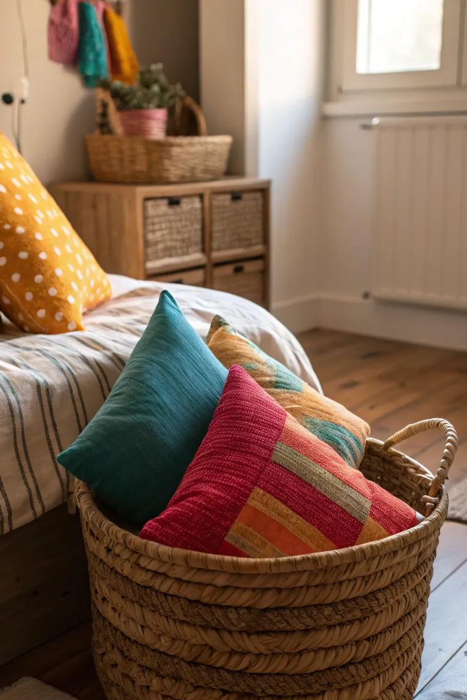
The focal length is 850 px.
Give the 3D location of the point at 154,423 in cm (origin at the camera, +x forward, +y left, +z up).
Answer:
(116, 11, -10)

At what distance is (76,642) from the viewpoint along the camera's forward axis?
1.40 m

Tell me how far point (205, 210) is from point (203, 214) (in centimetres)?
1

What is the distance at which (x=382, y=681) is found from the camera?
1.11 meters

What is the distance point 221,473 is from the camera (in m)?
1.05

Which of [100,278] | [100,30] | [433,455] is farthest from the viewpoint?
[100,30]

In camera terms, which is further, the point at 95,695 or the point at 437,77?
the point at 437,77

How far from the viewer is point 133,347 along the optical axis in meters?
1.47

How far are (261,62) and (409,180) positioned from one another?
70 cm

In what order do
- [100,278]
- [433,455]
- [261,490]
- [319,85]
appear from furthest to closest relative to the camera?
[319,85] > [433,455] > [100,278] > [261,490]

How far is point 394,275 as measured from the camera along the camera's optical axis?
3.33m

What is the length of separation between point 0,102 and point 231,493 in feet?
6.32

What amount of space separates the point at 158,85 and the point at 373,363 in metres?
1.20

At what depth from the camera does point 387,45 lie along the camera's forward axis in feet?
10.7

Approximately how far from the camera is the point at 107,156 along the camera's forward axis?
107 inches

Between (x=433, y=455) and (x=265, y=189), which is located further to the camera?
(x=265, y=189)

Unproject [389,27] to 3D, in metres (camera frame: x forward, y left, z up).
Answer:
(3.23, -0.59, 1.22)

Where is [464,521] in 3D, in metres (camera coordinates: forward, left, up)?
(1.83, -0.50, -0.37)

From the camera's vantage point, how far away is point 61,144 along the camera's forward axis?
9.25ft

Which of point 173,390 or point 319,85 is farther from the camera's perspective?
point 319,85

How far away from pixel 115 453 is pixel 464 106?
2367 mm

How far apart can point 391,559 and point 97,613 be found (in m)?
0.44

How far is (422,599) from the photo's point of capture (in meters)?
1.16
